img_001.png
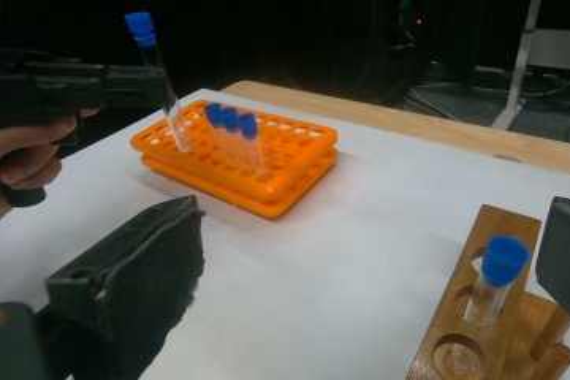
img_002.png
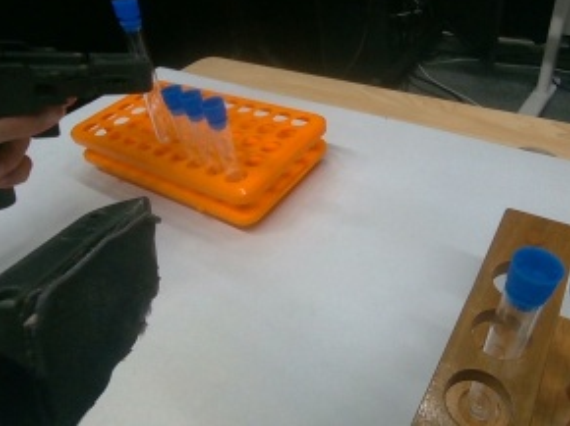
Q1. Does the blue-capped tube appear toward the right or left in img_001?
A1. left

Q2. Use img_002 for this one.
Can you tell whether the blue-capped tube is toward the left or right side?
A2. left

